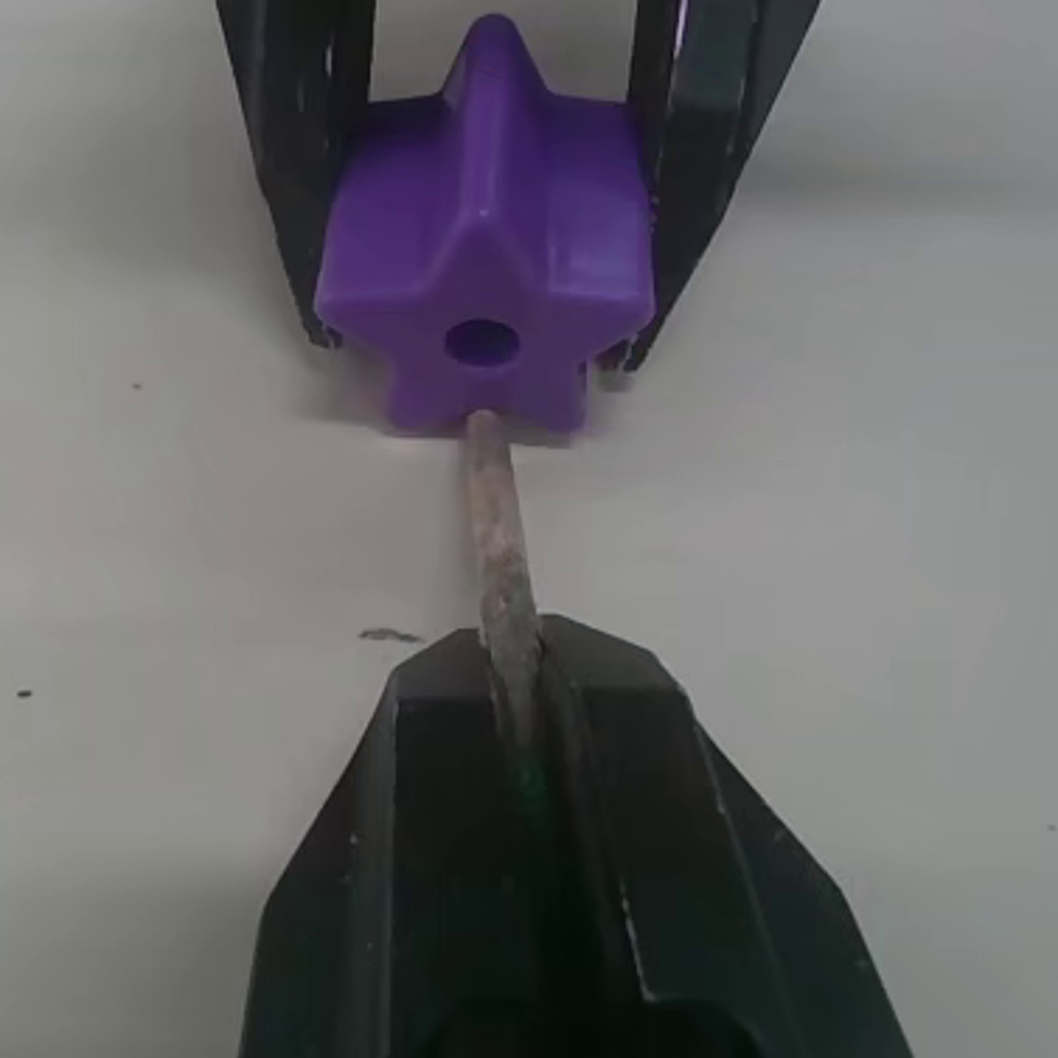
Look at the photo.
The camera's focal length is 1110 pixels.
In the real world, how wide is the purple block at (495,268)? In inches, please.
1.4 inches
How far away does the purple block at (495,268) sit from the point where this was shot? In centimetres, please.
10.1 centimetres
